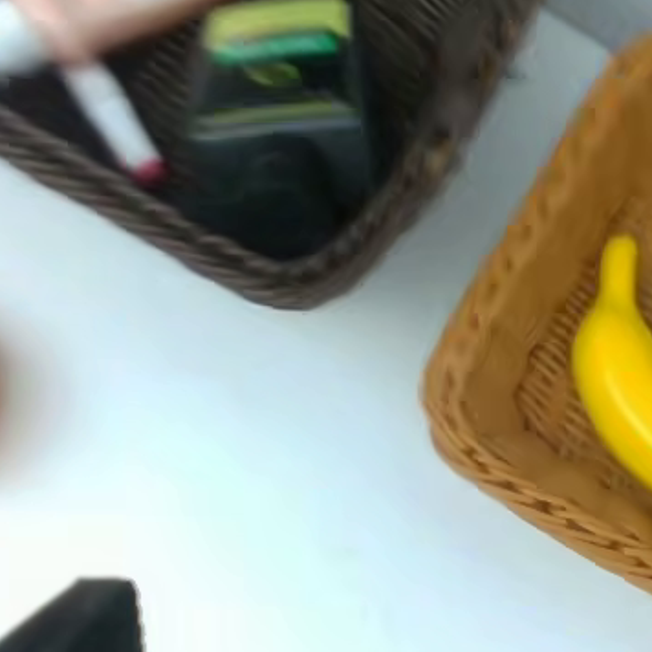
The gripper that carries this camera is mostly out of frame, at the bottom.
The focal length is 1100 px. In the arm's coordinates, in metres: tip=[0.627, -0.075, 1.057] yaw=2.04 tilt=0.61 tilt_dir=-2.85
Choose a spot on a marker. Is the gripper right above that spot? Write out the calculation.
Marker: pixel (114, 119)
Where the gripper would land: (382, 600)
Error right in the picture: about -0.110 m
Error up in the picture: about 0.189 m
Picture right, in the arm's axes = (cos(yaw), sin(yaw)) = (cos(2.04), sin(2.04)) = (-0.452, 0.892)
Picture up, in the arm's axes = (-sin(yaw), cos(yaw)) = (-0.892, -0.452)
Move = error right * picture right + error up * picture up = -0.110 * (-0.452, 0.892) + 0.189 * (-0.892, -0.452) = (-0.119, -0.184) m
Target = tip + move = (0.627, -0.075) + (-0.119, -0.184) = (0.508, -0.259) m
Distance to move = sqrt((-0.119)^2 + (-0.184)^2) = 0.219 m
Lined up (within 0.02 m)? 0.219 >= 0.02, so no
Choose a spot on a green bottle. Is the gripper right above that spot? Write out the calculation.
Green bottle: pixel (279, 107)
Where the gripper would land: (382, 600)
Error right in the picture: about -0.043 m
Error up in the picture: about 0.180 m
Picture right, in the arm's axes = (cos(yaw), sin(yaw)) = (cos(2.04), sin(2.04)) = (-0.452, 0.892)
Picture up, in the arm's axes = (-sin(yaw), cos(yaw)) = (-0.892, -0.452)
Move = error right * picture right + error up * picture up = -0.043 * (-0.452, 0.892) + 0.180 * (-0.892, -0.452) = (-0.141, -0.120) m
Target = tip + move = (0.627, -0.075) + (-0.141, -0.120) = (0.486, -0.195) m
Distance to move = sqrt((-0.141)^2 + (-0.120)^2) = 0.185 m
Lined up (within 0.02 m)? 0.185 >= 0.02, so no
